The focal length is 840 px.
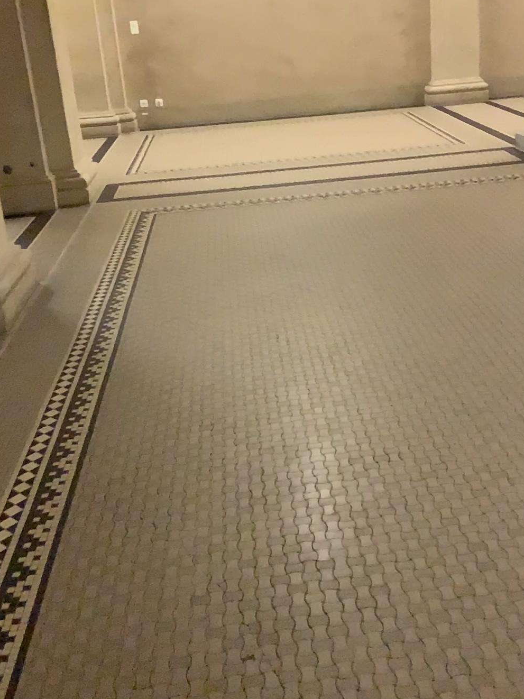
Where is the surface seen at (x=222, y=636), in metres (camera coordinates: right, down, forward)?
(-0.09, 0.65, 1.99)

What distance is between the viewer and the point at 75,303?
4205 millimetres

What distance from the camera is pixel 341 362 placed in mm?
3293

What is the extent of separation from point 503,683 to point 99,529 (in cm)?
117

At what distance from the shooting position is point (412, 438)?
2722 mm

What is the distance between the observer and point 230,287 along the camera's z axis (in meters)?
4.24

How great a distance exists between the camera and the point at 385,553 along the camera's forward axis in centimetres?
220

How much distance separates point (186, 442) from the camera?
2847 mm

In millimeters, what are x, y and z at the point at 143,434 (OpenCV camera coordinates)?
(-405, 287, 2922)

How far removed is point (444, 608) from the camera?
1.99m

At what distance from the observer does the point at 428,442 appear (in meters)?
2.69

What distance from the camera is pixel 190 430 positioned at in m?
2.92

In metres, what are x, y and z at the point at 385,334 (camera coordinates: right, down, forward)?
(0.51, -0.06, 3.50)

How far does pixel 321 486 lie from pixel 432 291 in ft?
5.54
